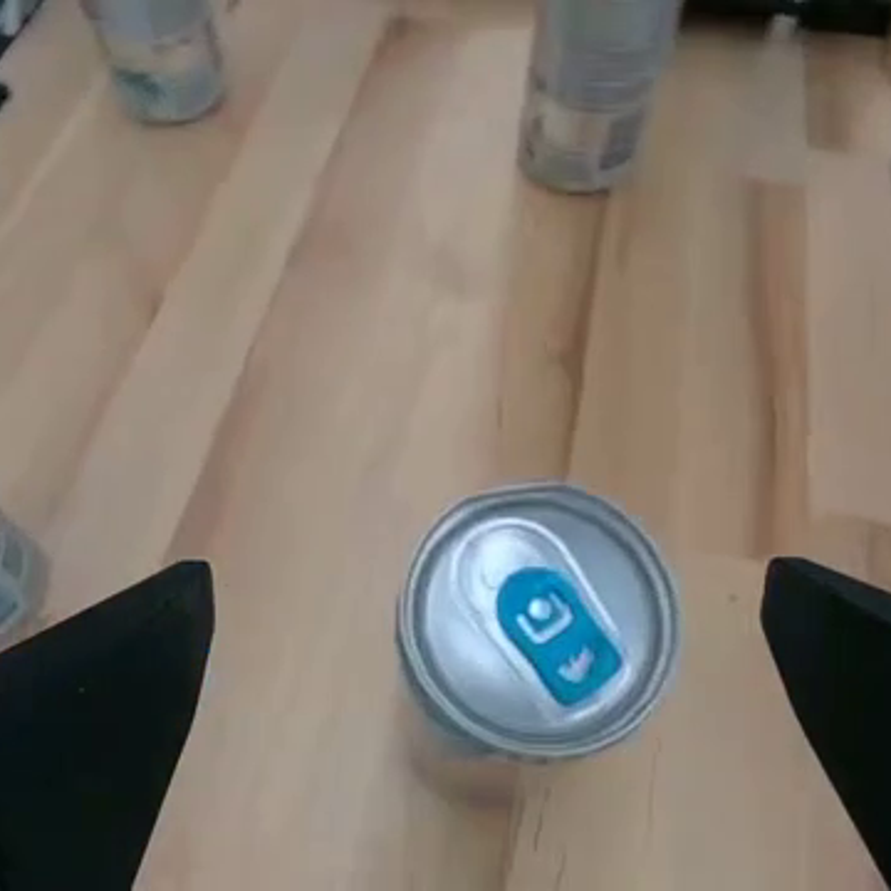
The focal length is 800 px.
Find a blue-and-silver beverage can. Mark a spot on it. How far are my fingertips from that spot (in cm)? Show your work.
Where the fingertips would meet: at (501, 584), depth ~ 10.9 cm
Blue-and-silver beverage can: at (540, 615), depth ~ 14.7 cm
Ahead = object depth - fingertip depth = 14.7 - 10.9 = 3.8 cm
Right of the fingertips ~ 1.1 cm
Down from the fingertips ~ 1.2 cm
Distance = sqrt(ahead**2 + right**2 + down**2) = sqrt(3.8**2 + 1.1**2 + 1.2**2) = 4.1 cm
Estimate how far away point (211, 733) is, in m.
0.27
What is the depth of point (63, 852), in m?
0.07
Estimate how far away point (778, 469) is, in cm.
31.4
